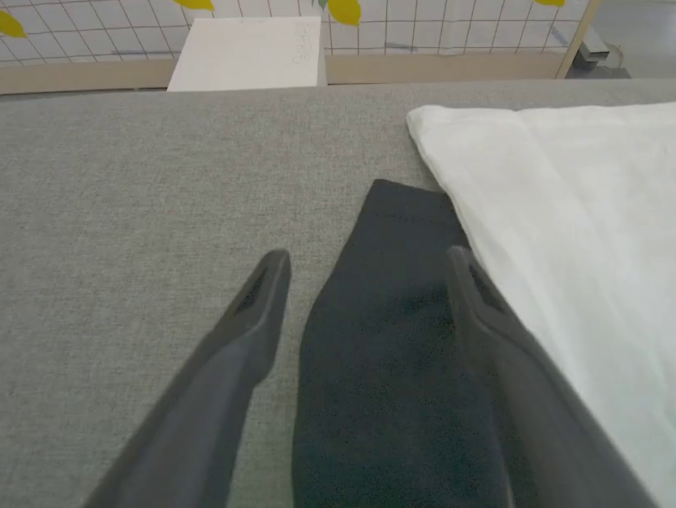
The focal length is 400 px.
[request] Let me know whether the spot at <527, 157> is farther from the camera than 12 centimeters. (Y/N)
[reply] Y
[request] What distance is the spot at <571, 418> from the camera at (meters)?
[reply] It's 0.063 meters away.
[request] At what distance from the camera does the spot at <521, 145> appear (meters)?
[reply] Close to 0.208 meters.
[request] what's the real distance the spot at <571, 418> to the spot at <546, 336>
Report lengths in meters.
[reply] About 0.096 meters apart.
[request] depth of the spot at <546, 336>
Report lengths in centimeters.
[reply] Roughly 15.0 centimeters from the viewpoint.
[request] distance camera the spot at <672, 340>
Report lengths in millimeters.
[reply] About 149 millimeters from the camera.
